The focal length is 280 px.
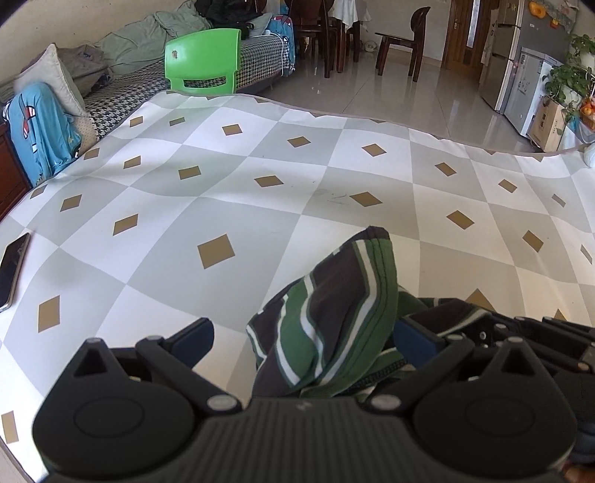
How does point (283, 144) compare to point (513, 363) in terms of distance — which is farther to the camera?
point (283, 144)

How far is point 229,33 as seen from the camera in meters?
0.611

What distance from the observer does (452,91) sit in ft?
6.809

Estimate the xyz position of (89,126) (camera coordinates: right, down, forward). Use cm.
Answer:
(-59.5, -36.2, 53.2)

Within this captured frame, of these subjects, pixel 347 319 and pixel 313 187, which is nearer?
pixel 347 319

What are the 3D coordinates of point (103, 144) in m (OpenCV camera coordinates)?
(-0.551, -0.309, 0.568)

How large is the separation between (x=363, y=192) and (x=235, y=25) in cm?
163.0

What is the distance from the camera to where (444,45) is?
2906 mm

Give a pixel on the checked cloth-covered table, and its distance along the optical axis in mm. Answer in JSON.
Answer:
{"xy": [231, 208], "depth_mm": 402}

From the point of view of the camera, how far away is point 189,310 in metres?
0.291

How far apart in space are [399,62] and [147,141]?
3245mm

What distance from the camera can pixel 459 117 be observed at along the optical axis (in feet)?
5.188

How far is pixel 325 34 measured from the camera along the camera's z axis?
1605 millimetres

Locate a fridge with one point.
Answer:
(521, 67)

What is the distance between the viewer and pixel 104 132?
59.5cm

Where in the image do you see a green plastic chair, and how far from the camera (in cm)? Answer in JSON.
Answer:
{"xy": [203, 61], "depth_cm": 68.4}

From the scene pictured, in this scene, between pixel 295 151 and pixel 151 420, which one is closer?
pixel 151 420

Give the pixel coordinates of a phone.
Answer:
(11, 271)

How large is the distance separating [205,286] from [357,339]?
0.222 m

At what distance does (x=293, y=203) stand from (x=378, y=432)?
0.386 metres

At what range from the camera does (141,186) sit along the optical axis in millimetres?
455
